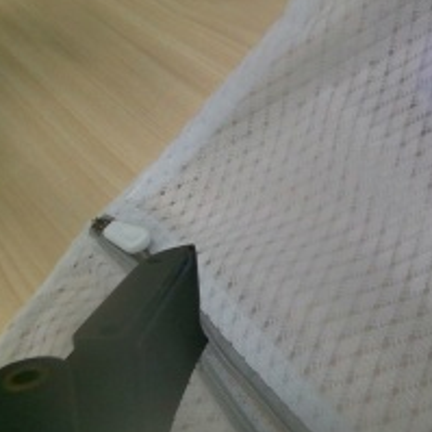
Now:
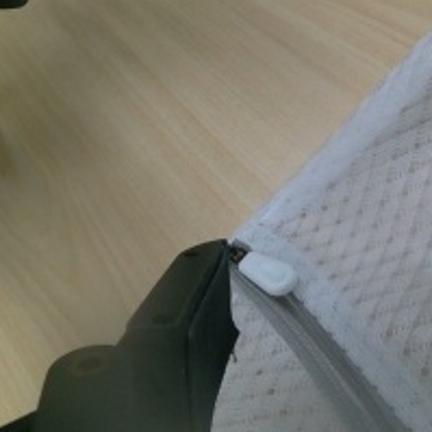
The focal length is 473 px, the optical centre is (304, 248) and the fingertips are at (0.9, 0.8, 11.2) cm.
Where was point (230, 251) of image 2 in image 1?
[97, 221]
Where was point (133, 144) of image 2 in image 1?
[18, 141]
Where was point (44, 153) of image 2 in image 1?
out of view
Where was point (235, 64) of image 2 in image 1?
[111, 73]
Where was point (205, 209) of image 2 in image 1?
[81, 193]
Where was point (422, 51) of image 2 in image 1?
[257, 51]
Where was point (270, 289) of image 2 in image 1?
[128, 248]
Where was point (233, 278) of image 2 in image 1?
[100, 245]
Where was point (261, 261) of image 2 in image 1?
[122, 227]
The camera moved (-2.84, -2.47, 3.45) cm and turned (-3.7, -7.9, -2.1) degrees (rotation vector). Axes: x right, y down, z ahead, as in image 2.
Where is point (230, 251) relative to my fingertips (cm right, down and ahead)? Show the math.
In image 1: (97, 221)
Lens distortion: small
Without the rotation = (97, 221) rotated by (3.7, 7.9, 2.1) degrees = (171, 186)
Shift in y = 186 − 251 = -65 px
Pixels from centre = 186 − 248 = -62 px
Depth = (focal length × move down − pixels from centre × move ahead) / shift = (473 × (-2.47) − (-62) × 3.45) / (-65) = (-1168.31 − (-213.9)) / (-65) = -954.41 / (-65) = 14.7 cm
Right of the camera = (x − centre x) × depth / focal length = (230 − 304) × 14.7 / 473 = -2.3 cm
Down from the camera = (y − centre y) × depth / focal length = (251 − 248) × 14.7 / 473 = 0.1 cm
From the fingertips = (right, down, depth) − fingertips = (-2.3, 0.1, 14.7) − (0.9, 0.8, 11.2) = (-3.2, -0.7, 3.5) cm
If I closed now, would that point be between the fingertips? no
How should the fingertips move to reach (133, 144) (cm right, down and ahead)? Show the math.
In image 1: (18, 141)
Lens distortion: small
Without the rotation = (18, 141) rotated by (3.7, 7.9, 2.1) degrees = (101, 108)
Shift in y = 108 − 144 = -36 px
Pixels from centre = 108 − 248 = -140 px
Depth = (focal length × move down − pixels from centre × move ahead) / shift = (473 × (-2.47) − (-140) × 3.45) / (-36) = (-1168.31 − (-483)) / (-36) = -685.31 / (-36) = 19.0 cm
Right of the camera = (x − centre x) × depth / focal length = (133 − 304) × 19.0 / 473 = -6.9 cm
Down from the camera = (y − centre y) × depth / focal length = (144 − 248) × 19.0 / 473 = -4.2 cm
From the fingertips = (right, down, depth) − fingertips = (-6.9, -4.2, 19.0) − (0.9, 0.8, 11.2) = (-7.8, -5.0, 7.8) cm
If I closed now, would that point be between the fingertips? no
